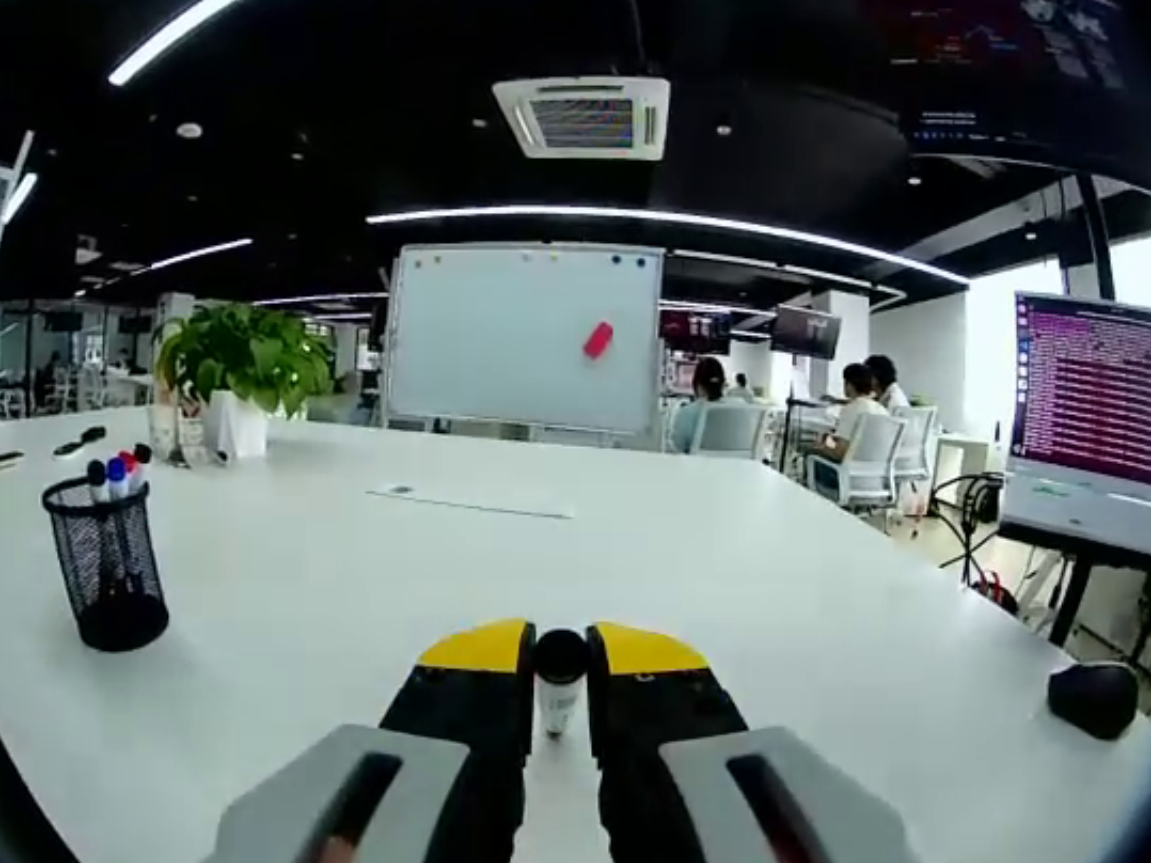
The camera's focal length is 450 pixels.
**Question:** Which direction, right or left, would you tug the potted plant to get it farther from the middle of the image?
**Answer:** left

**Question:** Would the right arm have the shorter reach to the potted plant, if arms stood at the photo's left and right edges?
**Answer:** no

